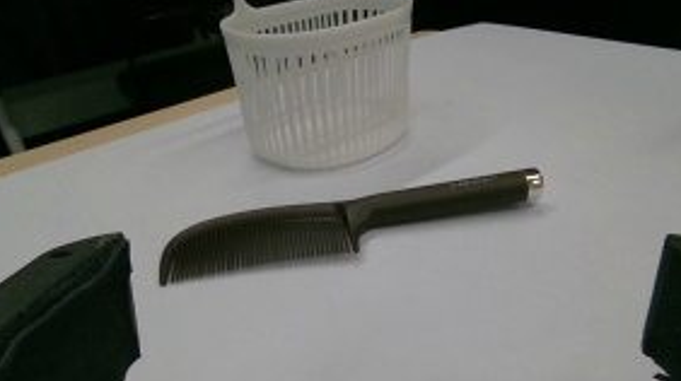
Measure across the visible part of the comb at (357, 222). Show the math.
True size ≈ 21.0 cm
Endpoints: (163, 255), (537, 193)
Apparent size = √((537 − 163)² + (255 − 193)²) = 379 px
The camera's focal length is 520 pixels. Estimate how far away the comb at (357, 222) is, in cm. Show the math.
Distance from the camera = focal length × true size / apparent size = 520 × 21.0 / 379 = 28.8 cm
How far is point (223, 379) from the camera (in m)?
0.207
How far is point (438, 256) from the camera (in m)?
0.270
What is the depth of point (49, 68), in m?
1.489
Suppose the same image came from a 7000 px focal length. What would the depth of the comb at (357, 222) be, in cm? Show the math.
Distance from the camera = focal length × true size / apparent size = 7000 × 21.0 / 379 = 387.9 cm
